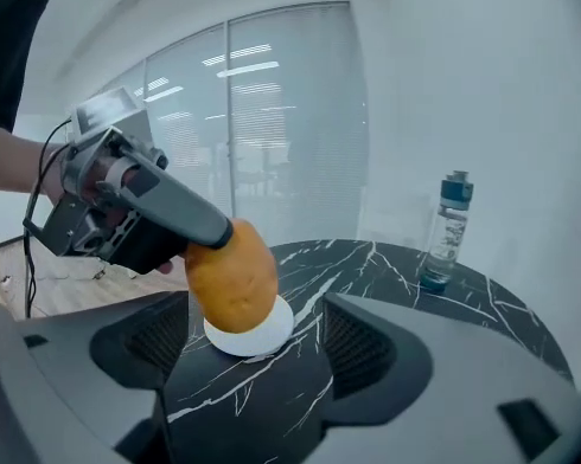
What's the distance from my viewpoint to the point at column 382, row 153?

1183 millimeters

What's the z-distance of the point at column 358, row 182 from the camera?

1306 millimeters

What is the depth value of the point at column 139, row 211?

95 millimeters

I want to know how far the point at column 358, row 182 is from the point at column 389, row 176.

229 millimeters

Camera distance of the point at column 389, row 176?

1228 millimeters

